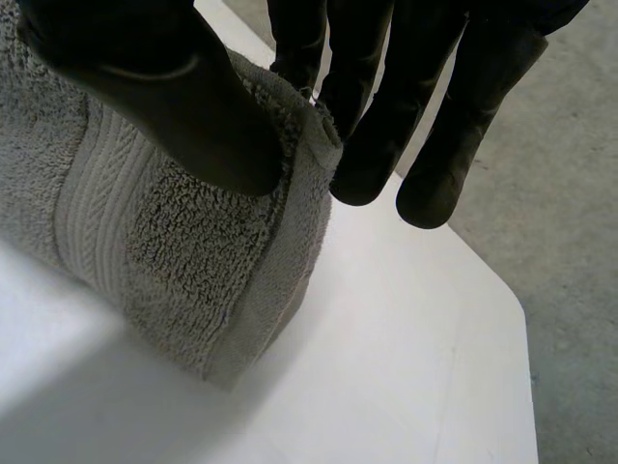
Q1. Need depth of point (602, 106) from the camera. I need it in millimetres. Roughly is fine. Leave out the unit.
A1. 531

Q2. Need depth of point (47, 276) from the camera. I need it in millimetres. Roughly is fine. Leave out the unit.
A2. 205

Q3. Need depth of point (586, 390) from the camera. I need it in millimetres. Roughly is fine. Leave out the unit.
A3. 671

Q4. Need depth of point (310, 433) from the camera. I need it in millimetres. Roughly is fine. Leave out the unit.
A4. 242

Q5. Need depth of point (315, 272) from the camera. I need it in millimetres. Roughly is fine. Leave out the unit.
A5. 348

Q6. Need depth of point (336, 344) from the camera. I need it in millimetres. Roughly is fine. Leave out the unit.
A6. 307

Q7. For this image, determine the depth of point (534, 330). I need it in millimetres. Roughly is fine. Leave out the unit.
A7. 675

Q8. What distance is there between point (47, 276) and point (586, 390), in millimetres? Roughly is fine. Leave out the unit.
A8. 834

